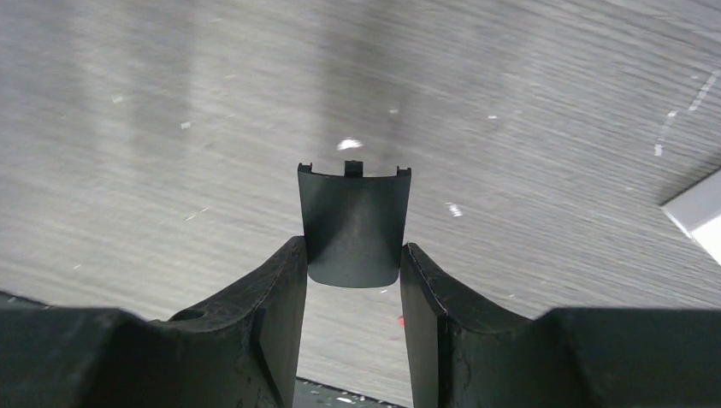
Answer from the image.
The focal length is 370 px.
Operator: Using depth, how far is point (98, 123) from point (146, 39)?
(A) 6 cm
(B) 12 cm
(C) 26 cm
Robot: A
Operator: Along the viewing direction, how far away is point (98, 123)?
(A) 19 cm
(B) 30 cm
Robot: A
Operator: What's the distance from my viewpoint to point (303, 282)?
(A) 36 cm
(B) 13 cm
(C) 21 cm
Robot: B
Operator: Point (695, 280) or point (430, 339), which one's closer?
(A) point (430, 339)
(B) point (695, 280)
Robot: A
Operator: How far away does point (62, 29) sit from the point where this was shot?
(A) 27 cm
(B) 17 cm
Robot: B
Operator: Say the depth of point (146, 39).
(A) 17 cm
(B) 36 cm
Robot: A
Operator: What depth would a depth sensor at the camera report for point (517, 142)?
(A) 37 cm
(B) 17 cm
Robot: B
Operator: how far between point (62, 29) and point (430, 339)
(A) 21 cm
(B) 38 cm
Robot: A
